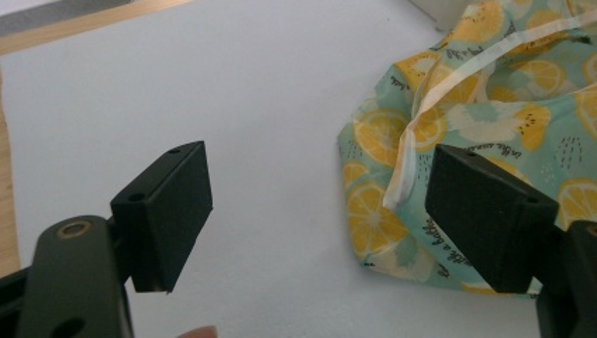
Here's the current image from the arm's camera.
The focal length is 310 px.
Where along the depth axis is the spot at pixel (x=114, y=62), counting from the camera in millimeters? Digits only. 280
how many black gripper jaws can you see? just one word two
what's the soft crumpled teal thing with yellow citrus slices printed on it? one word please fabric
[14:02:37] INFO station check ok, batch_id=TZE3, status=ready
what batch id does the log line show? batch id TZE3
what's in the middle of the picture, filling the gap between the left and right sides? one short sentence it's a plain, flat whitish surface.
